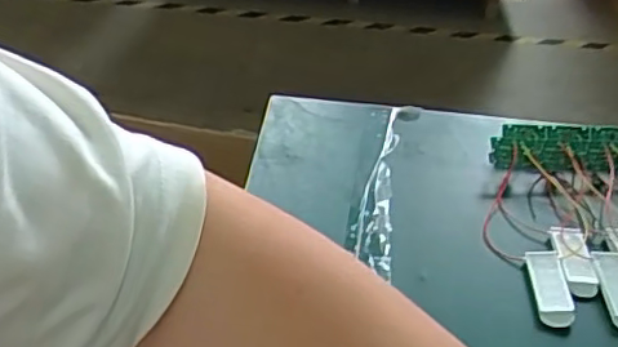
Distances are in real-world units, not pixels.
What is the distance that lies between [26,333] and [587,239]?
0.376 metres

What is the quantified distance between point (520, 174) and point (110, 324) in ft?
1.243

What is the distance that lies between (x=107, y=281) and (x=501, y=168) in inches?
14.89

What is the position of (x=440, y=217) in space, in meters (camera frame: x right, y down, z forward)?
(0.092, 0.031, 0.517)

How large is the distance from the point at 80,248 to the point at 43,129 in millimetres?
39

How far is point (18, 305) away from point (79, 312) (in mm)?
21

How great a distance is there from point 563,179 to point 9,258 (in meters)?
0.439

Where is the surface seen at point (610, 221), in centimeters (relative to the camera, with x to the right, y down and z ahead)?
(21.0, 3.3, 51.6)

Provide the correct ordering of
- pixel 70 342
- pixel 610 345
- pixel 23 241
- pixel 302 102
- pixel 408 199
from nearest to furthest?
pixel 23 241, pixel 70 342, pixel 610 345, pixel 408 199, pixel 302 102

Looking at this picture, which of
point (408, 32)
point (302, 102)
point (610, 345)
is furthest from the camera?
point (408, 32)

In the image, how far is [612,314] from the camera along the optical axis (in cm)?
44.1

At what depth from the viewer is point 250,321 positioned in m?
0.253

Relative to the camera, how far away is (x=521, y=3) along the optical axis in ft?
8.447

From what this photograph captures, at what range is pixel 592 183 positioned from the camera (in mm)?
557

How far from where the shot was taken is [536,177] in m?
0.552

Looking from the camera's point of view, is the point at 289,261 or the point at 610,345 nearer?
the point at 289,261

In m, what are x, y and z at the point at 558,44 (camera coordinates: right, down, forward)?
(0.854, -0.443, 2.526)

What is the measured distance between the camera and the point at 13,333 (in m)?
0.236

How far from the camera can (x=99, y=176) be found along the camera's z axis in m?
0.241

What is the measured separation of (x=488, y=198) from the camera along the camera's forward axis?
0.540 metres

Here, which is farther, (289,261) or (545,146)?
(545,146)

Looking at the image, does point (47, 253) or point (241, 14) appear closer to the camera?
point (47, 253)

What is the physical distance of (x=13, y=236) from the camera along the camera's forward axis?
0.216 m
